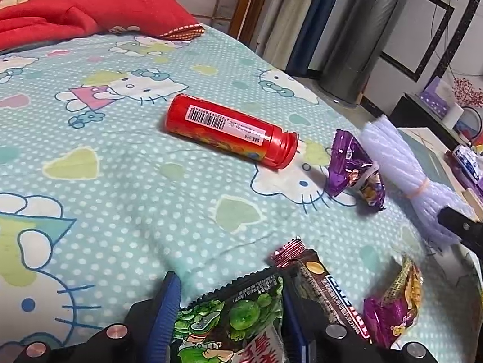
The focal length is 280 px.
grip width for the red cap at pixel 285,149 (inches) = 0.8
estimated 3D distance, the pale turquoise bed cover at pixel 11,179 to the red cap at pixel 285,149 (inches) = 7.4
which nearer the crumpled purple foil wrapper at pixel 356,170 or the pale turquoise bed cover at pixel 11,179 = pale turquoise bed cover
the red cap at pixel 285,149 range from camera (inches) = 7.8
